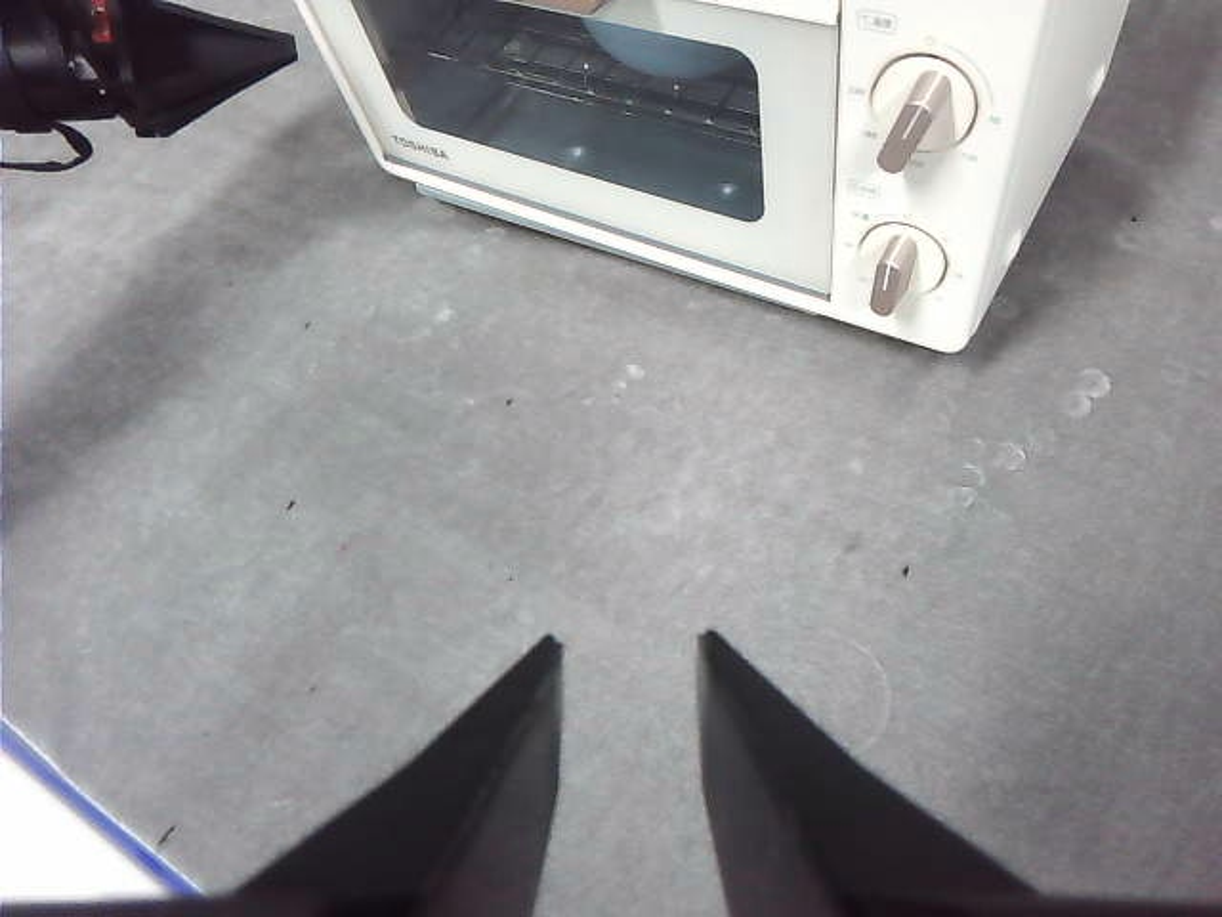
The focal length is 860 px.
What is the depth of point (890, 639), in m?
0.355
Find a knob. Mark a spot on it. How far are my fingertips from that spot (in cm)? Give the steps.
Where the fingertips would meet: pixel (633, 662), depth ≈ 12.3 cm
Knob: pixel (923, 96), depth ≈ 28.1 cm
Forward = object depth - fingertip depth = 28.1 - 12.3 = 15.8 cm
Right of the fingertips ≈ 9.5 cm
Down from the fingertips ≈ -14.7 cm
Straight-line distance = √(forward² + right² + down²) = √(15.8² + 9.5² + (-14.7)²) = 23.6 cm
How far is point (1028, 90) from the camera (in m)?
0.276
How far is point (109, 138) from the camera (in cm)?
64.6
